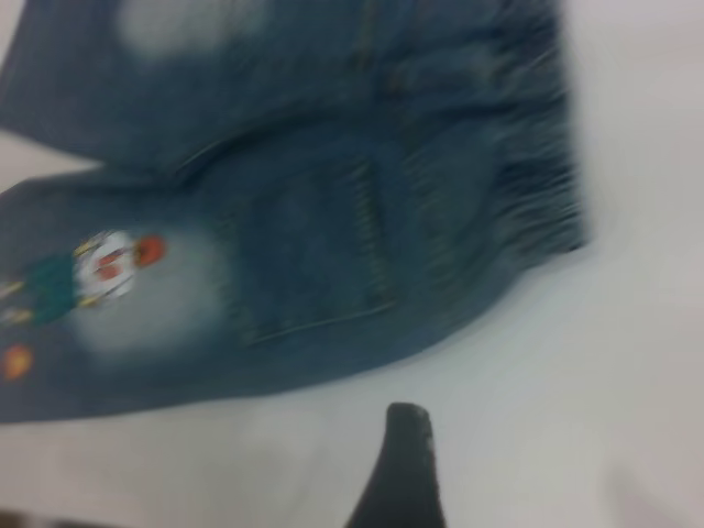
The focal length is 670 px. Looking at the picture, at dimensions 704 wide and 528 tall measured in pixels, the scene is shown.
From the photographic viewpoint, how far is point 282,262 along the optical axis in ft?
1.540

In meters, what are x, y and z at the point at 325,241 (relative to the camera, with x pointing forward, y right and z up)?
(0.460, -0.014, 0.020)

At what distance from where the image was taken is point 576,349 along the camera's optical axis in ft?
1.255

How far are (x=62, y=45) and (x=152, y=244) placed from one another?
0.237 meters

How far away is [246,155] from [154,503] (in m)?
0.255

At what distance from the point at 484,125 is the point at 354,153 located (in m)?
0.091

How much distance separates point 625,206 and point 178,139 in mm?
330

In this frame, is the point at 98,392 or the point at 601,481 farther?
the point at 98,392

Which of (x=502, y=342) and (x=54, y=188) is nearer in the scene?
(x=502, y=342)

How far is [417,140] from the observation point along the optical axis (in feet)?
1.483

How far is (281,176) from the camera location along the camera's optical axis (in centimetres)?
48.7

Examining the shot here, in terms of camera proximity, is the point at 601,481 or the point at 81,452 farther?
the point at 81,452

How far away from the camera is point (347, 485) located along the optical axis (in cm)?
41.3

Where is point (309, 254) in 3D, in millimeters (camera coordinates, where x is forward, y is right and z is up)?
(462, -25, 11)

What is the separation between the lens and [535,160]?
1.365 feet

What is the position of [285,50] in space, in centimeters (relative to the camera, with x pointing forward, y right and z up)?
(49.9, -4.5, 16.3)

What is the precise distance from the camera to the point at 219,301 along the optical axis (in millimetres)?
481

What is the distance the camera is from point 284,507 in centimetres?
42.5

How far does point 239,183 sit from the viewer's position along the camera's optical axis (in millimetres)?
500

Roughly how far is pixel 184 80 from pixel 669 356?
0.406 meters

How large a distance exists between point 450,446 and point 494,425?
29 millimetres
